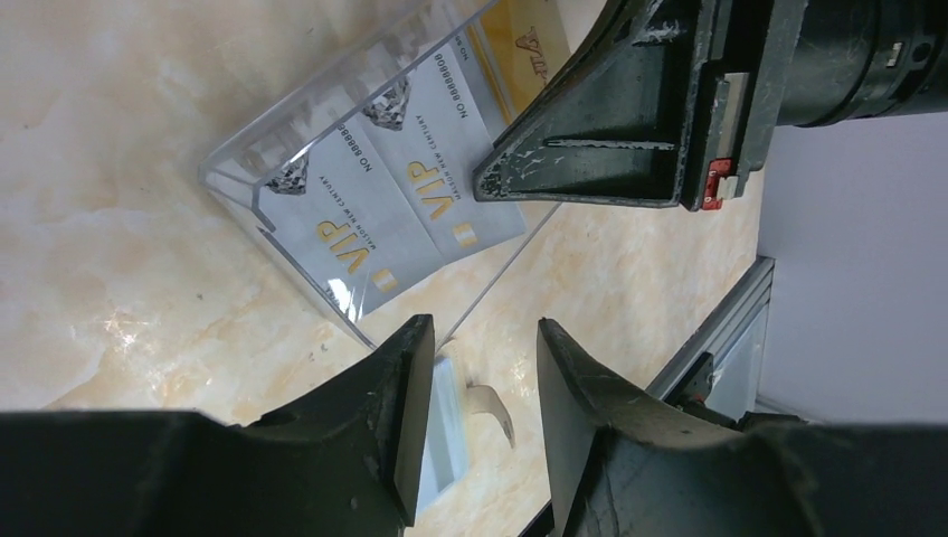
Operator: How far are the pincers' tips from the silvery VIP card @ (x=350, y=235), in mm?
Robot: ~68 millimeters
